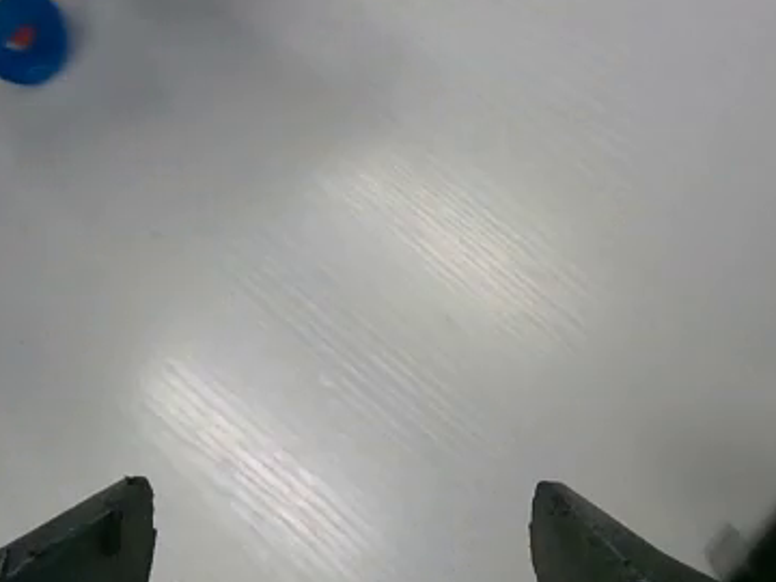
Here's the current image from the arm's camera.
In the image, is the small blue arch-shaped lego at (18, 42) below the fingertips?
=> no
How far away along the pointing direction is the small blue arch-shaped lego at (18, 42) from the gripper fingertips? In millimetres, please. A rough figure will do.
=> 305
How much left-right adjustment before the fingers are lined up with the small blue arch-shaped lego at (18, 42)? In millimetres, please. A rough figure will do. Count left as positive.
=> 165
